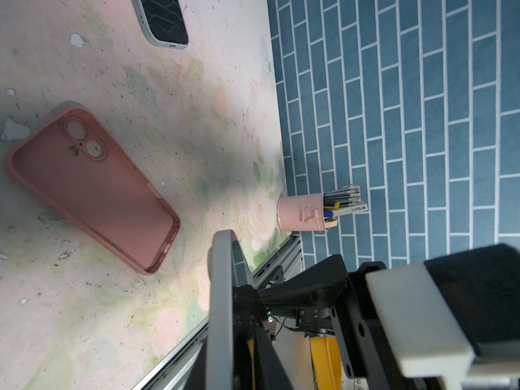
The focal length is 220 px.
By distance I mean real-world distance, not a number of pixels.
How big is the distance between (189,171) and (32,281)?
0.631 ft

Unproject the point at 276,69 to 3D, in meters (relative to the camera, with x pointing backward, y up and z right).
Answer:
(-0.724, 0.363, 0.046)

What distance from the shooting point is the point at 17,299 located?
0.412ft

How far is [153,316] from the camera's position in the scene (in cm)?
21.9

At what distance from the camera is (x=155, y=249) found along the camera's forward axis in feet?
0.758

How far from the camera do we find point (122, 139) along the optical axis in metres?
0.211

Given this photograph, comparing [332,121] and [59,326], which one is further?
[332,121]

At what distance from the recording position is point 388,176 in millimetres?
632

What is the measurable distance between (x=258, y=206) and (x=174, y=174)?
0.815 feet

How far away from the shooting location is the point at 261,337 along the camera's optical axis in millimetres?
83

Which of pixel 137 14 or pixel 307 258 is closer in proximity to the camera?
pixel 137 14

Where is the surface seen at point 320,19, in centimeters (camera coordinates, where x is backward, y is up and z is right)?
(-65.9, 44.4, 16.1)

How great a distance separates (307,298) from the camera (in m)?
0.149

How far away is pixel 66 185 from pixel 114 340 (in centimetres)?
13.6

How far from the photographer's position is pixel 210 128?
0.348 m

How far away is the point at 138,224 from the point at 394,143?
0.636 m
